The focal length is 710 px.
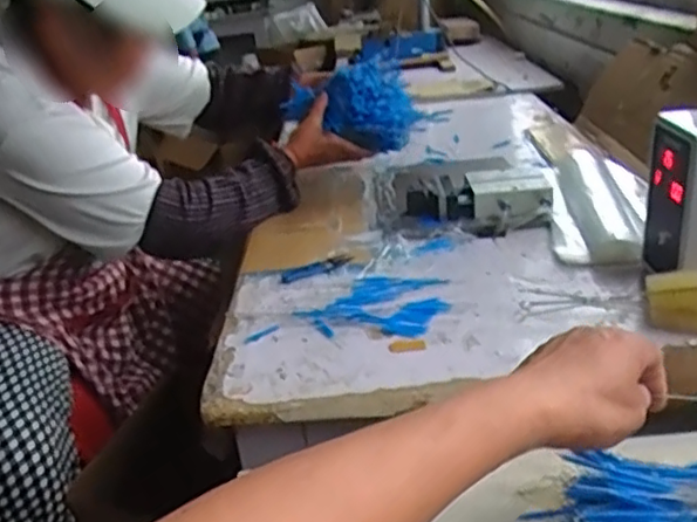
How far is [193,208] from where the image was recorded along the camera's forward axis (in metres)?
1.060

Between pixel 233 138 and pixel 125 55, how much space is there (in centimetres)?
43.0

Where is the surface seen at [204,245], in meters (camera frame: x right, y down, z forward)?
(-0.224, -0.025, 1.103)

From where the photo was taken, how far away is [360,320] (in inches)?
31.37

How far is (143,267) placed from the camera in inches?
56.23

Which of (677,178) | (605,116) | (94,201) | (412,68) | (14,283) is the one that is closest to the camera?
(677,178)

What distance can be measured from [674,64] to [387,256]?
67.6cm

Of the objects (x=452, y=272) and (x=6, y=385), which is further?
(x=6, y=385)

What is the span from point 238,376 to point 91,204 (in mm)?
438

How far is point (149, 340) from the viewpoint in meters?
1.402

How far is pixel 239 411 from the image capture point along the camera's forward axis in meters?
0.662

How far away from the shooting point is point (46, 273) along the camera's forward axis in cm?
114.9

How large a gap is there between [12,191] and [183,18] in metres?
0.394

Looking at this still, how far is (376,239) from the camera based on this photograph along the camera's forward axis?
1.027m

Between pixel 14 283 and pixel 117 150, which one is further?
pixel 14 283

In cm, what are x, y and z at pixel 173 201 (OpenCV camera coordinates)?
(-25.8, -8.8, 105.0)

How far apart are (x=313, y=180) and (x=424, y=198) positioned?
0.281 metres

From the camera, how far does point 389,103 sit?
1206mm

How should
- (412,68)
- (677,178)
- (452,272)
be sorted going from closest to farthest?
(677,178), (452,272), (412,68)

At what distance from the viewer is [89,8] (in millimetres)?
1011

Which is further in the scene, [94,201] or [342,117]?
[342,117]

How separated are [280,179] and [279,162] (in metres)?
0.029

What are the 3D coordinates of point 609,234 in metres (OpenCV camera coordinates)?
(0.321, -0.032, 0.889)
